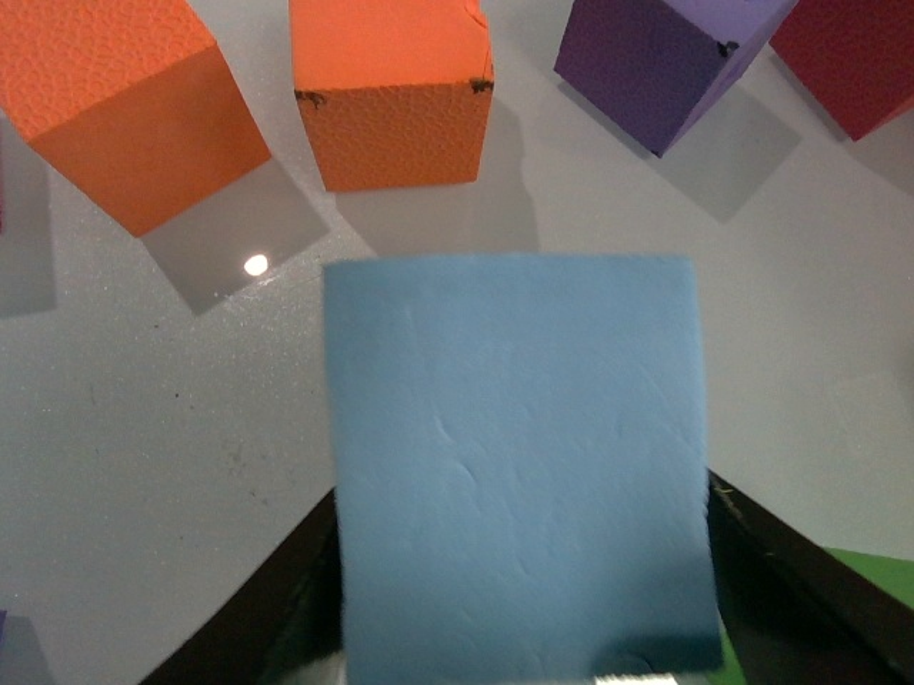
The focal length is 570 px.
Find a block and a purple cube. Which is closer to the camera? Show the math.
Block: at (119, 89), depth ≈ 15.7 cm
Purple cube: at (651, 60), depth ≈ 19.9 cm
Comparison: 15.7 < 19.9
Answer: block
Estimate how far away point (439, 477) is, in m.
0.078
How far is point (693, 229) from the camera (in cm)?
23.0
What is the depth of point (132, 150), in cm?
17.6
